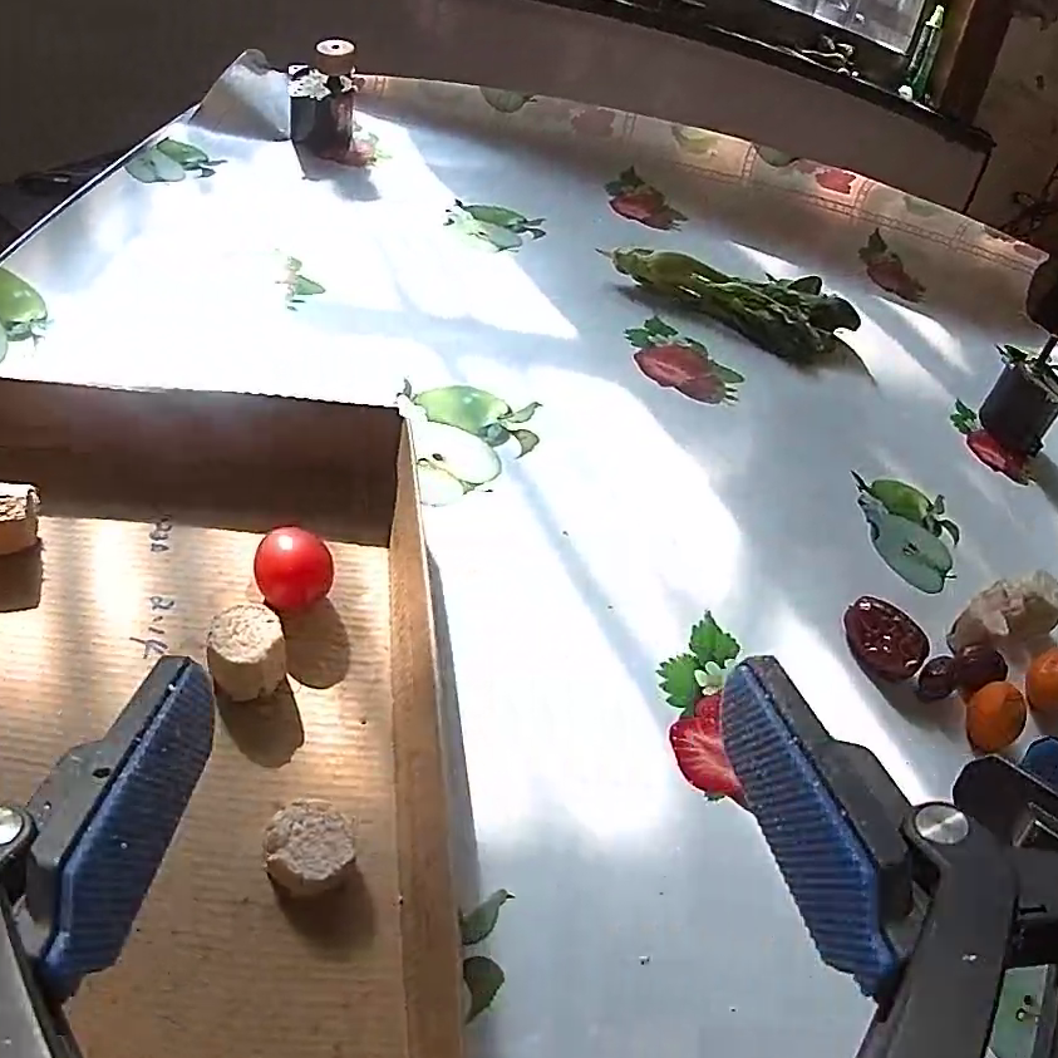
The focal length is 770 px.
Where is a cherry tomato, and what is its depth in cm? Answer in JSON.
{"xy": [295, 565], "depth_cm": 26.8}
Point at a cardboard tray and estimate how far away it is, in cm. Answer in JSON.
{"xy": [274, 1052], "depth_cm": 16.3}
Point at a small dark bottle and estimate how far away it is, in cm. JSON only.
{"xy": [1027, 395], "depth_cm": 46.2}
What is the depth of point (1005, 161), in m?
1.204
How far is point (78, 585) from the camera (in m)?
0.268
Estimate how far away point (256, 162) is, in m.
0.598
